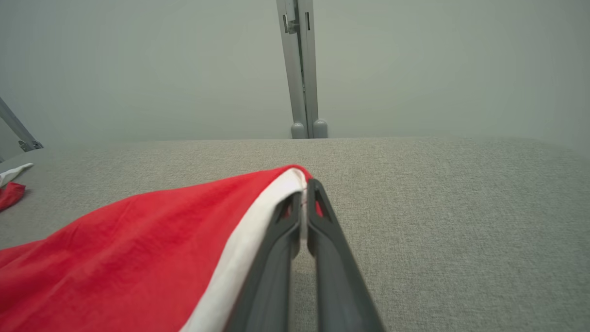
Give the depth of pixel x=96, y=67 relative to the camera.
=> That's 57.8 cm.
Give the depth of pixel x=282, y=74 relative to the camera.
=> That's 56.6 cm.
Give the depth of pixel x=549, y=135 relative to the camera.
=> That's 57.8 cm.
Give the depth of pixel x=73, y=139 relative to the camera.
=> That's 72.3 cm.
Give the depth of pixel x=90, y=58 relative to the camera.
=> That's 56.4 cm.
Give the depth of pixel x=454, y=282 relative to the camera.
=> That's 17.6 cm.
